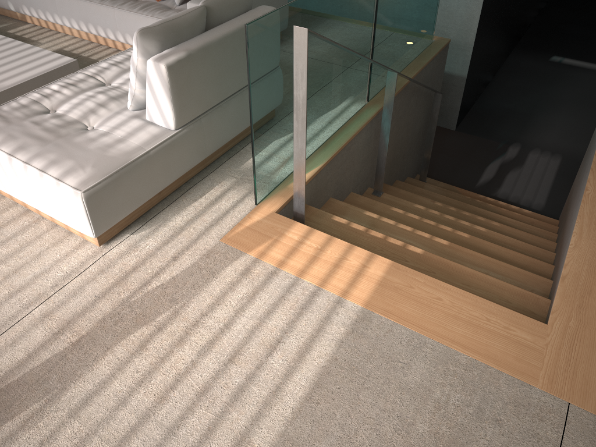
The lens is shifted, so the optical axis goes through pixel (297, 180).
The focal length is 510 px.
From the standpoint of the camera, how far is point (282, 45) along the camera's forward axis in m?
2.45

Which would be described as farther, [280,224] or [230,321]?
[280,224]

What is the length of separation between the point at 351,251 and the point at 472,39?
4008mm

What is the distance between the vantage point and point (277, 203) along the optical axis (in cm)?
276

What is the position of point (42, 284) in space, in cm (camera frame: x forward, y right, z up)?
(229, -113, -46)

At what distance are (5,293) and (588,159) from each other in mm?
3764

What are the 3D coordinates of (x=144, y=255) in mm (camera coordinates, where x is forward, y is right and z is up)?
(2434, -729, -357)

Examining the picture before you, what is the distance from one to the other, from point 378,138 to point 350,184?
464mm

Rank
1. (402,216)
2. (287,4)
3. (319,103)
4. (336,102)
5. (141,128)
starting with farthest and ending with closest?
(402,216), (336,102), (319,103), (141,128), (287,4)

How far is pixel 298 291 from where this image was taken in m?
2.26

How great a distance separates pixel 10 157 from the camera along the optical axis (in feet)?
7.89

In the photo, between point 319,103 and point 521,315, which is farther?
point 319,103

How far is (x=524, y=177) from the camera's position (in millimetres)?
5500

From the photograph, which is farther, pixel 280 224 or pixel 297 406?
pixel 280 224

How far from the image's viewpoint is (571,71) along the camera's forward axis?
767 centimetres

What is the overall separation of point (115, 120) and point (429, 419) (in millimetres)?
2028

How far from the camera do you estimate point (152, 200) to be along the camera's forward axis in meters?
2.68

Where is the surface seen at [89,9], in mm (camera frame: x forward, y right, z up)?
(4264, -1725, 1415)

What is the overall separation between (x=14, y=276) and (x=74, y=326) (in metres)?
0.45

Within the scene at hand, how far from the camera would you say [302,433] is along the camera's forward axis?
5.76 feet

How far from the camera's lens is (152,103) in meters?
2.59

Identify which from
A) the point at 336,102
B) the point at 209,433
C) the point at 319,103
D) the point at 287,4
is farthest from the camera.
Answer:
the point at 336,102

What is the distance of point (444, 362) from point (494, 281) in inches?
28.2
